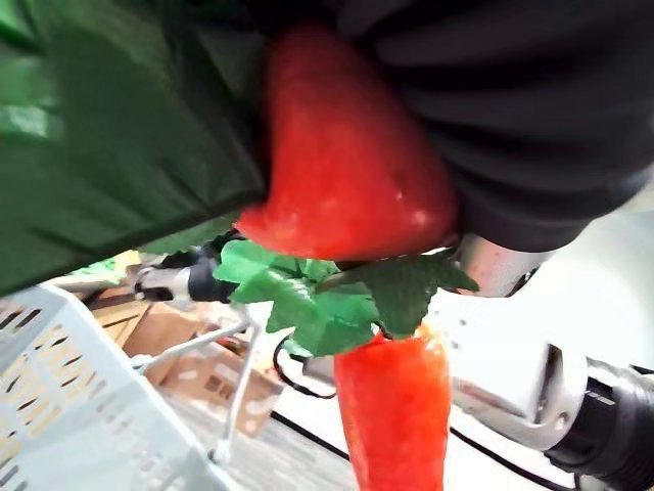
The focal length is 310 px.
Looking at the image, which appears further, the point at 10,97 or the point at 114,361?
the point at 114,361

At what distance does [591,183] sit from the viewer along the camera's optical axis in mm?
63

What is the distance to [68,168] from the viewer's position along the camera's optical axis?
0.077 metres

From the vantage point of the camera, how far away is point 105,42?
0.072 metres

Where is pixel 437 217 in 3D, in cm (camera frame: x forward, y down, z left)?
(8.6, -1.1, -2.8)

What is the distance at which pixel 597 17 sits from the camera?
1.60 inches

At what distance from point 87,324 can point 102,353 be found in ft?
0.111

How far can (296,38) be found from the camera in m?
0.079

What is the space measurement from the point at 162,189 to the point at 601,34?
0.098 meters

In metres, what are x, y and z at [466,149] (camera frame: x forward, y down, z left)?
(0.072, -0.024, -0.030)

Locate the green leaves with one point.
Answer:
(327, 297)

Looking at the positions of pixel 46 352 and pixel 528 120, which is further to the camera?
pixel 46 352

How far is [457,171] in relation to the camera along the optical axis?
0.082 m

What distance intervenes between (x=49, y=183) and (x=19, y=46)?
0.030 m

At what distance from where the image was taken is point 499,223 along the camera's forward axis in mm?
91

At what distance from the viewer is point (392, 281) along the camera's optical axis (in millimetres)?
102

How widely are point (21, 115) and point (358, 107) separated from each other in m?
0.076

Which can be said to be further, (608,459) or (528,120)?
(608,459)
